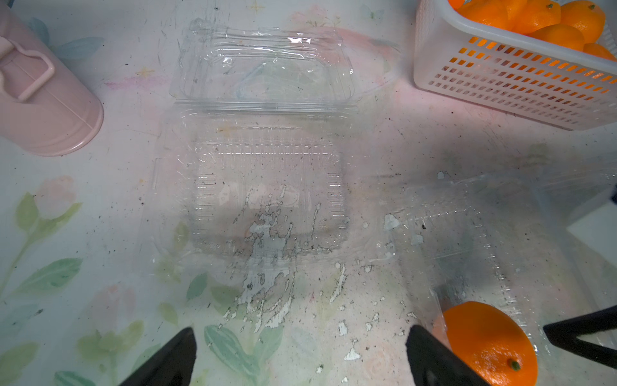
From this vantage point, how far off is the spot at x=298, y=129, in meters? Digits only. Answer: 0.284
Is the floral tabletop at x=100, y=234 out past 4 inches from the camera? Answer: Yes.
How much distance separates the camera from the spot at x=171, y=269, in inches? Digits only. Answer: 8.7
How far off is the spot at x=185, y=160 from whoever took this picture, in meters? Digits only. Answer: 0.256
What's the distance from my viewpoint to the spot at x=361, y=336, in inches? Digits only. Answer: 8.7
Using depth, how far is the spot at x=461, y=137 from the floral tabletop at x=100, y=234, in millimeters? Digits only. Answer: 461
